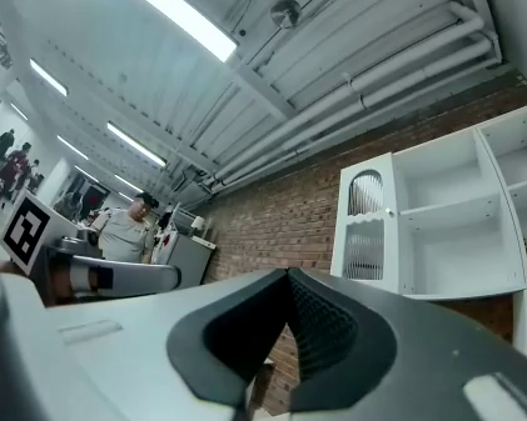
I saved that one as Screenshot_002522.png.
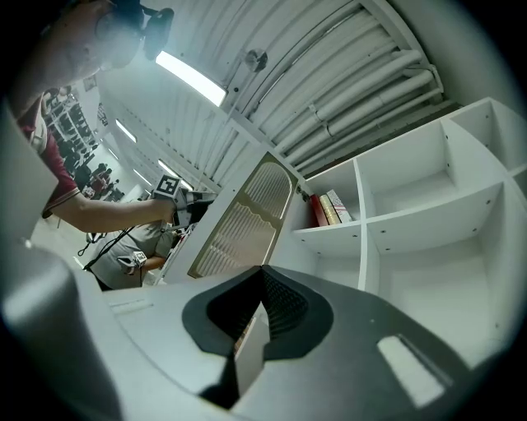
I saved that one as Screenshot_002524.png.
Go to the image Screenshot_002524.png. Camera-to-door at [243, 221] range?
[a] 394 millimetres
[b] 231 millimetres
[a] 394 millimetres
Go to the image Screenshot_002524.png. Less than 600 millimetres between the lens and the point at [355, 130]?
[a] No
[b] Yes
[a] No
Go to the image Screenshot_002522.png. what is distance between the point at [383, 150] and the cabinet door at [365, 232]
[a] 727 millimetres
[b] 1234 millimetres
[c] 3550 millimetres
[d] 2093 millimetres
[a] 727 millimetres
